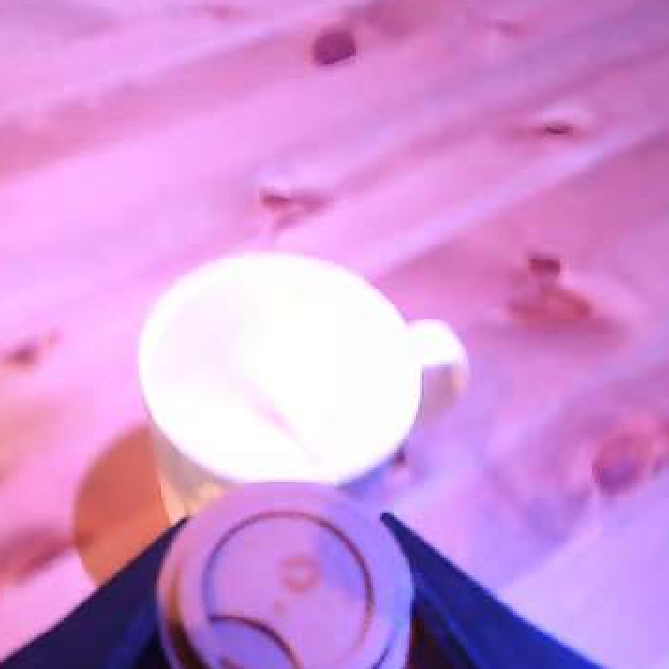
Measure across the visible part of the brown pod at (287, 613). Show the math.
True size: about 2.8 cm
Edge pixels: (162, 613), (409, 613)
Size in the image = 409 - 162 = 247 px
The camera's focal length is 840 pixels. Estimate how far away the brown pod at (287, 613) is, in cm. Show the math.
Depth = focal length * true size / size in the image = 840 * 2.8 / 247 = 9.5 cm
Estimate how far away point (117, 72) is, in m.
0.471
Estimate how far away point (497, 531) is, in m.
0.308
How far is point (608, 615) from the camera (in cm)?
29.1
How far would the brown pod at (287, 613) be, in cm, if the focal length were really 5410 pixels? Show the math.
Depth = focal length * true size / size in the image = 5410 * 2.8 / 247 = 61.3 cm
